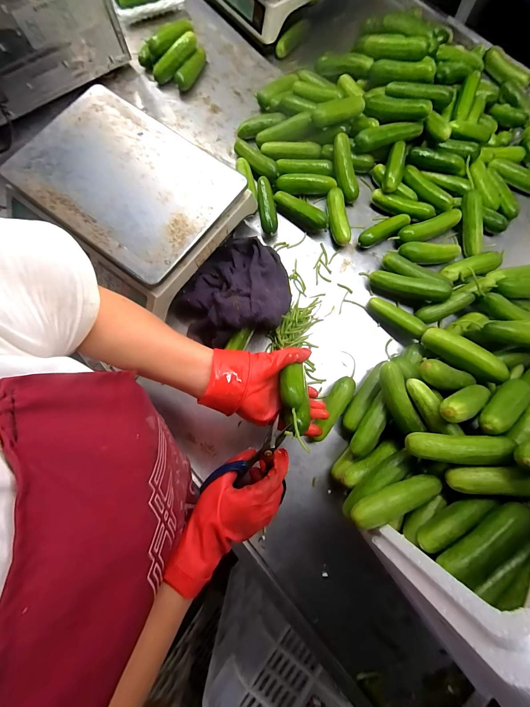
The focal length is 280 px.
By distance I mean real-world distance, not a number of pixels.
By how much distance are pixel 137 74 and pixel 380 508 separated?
0.96 m

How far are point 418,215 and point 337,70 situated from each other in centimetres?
37.5

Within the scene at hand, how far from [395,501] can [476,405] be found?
0.15m

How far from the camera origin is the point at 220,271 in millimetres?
450

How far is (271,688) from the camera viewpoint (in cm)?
53.3

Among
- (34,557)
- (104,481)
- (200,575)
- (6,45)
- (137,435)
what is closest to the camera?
(34,557)

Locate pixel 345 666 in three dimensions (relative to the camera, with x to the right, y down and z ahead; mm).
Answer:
(106, 414, 367)

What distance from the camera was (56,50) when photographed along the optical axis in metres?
0.54

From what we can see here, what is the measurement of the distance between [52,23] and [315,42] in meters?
0.56

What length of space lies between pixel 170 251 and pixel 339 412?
1.135 feet

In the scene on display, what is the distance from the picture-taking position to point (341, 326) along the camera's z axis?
493mm

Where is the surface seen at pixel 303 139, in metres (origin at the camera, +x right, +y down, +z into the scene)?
(0.075, -0.421, 0.546)

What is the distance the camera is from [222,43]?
0.66m

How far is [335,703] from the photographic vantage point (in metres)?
0.53

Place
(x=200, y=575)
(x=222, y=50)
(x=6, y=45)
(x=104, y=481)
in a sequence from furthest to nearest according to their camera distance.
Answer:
1. (x=222, y=50)
2. (x=6, y=45)
3. (x=200, y=575)
4. (x=104, y=481)

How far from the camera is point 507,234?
1.805 ft

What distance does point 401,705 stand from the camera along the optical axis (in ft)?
1.19

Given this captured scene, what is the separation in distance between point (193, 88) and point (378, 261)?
55.8 cm

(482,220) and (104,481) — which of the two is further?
(482,220)

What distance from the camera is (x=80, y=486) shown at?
0.19 m

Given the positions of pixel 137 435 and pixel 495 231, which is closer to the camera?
pixel 137 435

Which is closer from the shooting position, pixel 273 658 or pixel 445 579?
pixel 445 579

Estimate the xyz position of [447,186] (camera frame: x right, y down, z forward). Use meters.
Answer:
(0.358, -0.327, 0.545)
